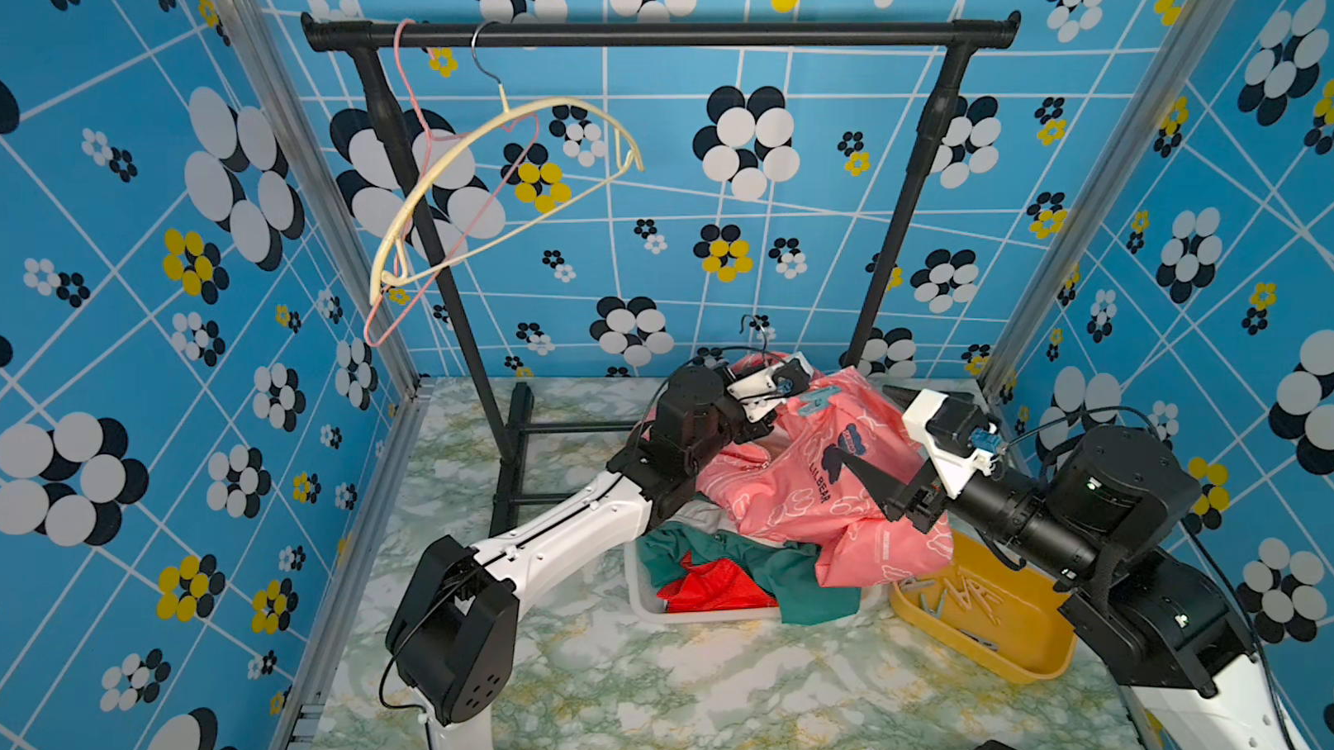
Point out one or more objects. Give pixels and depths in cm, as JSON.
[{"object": "red white rainbow jacket", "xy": [716, 586], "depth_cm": 84.3}]
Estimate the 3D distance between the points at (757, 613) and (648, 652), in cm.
18.5
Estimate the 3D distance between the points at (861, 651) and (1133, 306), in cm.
64.7
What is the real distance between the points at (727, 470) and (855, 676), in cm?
35.3
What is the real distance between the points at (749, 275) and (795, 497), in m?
0.525
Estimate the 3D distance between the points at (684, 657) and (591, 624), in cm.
14.8
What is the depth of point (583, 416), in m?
1.174
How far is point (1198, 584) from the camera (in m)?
0.411
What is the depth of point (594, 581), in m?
0.959
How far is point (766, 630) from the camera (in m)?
0.908
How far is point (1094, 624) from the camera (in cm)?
41.4
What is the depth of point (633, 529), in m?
0.602
